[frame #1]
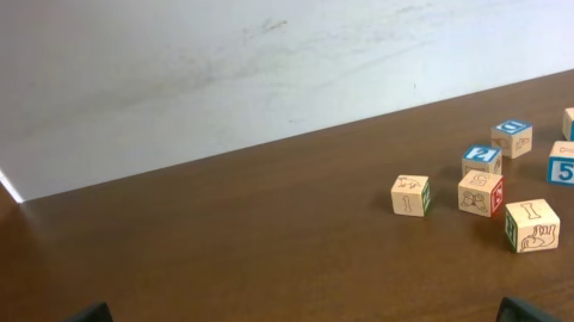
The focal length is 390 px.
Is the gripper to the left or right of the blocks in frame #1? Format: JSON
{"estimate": "left"}
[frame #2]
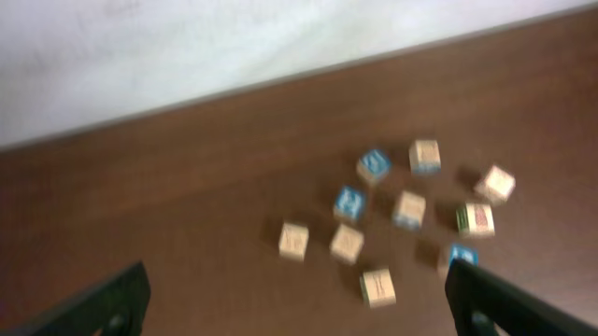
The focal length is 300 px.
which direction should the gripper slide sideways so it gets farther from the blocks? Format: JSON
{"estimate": "left"}
